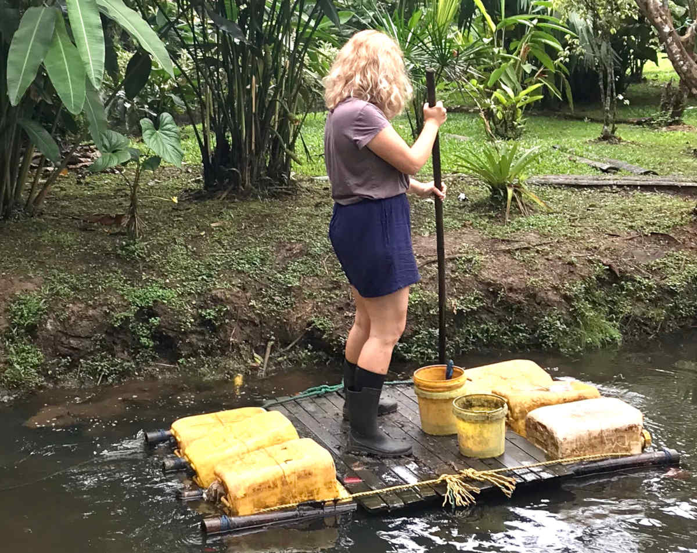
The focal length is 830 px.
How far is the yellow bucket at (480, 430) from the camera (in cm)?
373.4
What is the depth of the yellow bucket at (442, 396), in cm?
398.4
